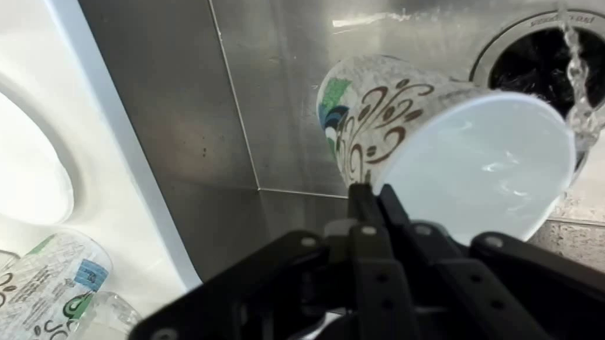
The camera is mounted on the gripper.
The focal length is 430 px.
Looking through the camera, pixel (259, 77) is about 16.3 inches away.
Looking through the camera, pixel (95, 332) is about 16.6 inches away.
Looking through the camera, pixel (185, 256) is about 14.5 inches away.
